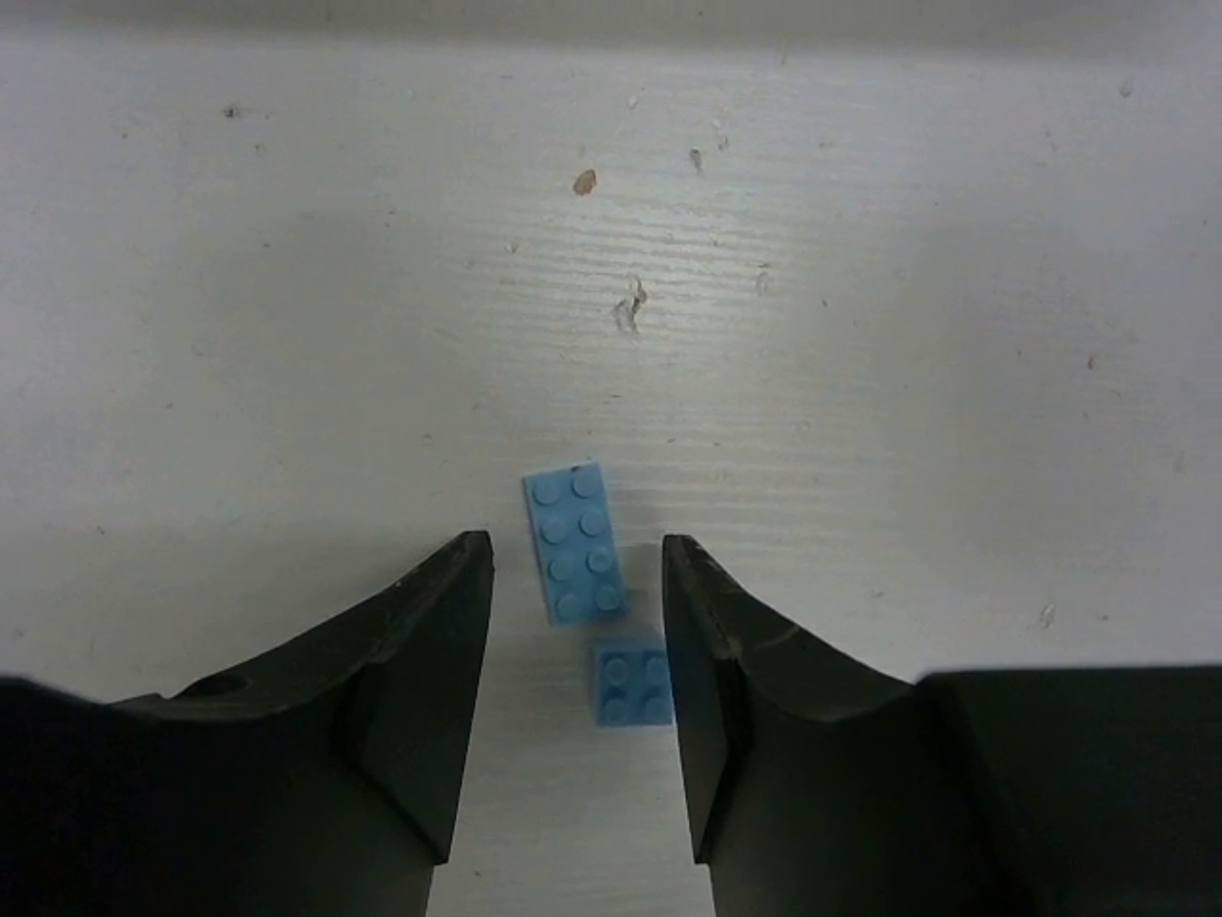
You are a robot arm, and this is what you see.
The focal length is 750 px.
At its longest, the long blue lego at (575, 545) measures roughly 3.3 cm.
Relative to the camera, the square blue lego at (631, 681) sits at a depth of 15.4 cm.
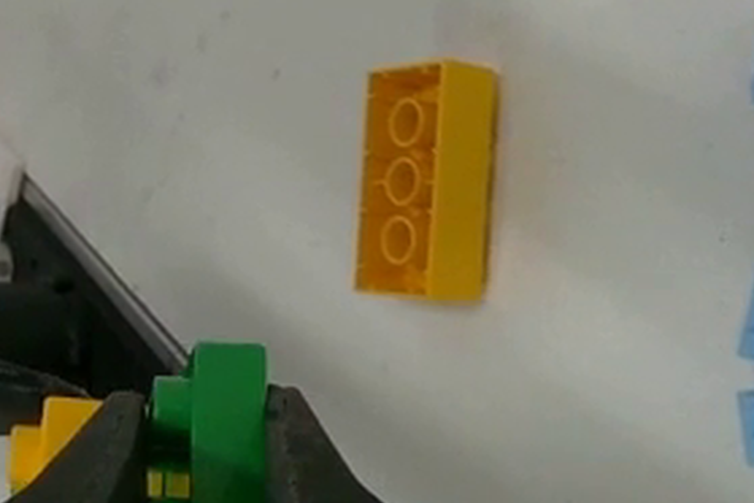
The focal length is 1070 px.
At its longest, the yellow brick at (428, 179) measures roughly 6.3 cm.
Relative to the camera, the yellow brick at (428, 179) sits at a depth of 28.2 cm.
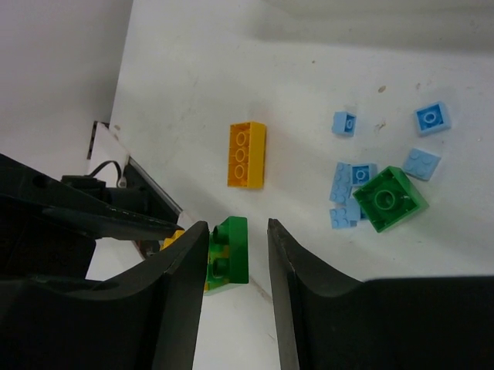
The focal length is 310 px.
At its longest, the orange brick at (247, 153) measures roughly 6.3 cm.
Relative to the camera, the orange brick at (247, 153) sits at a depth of 29.3 cm.
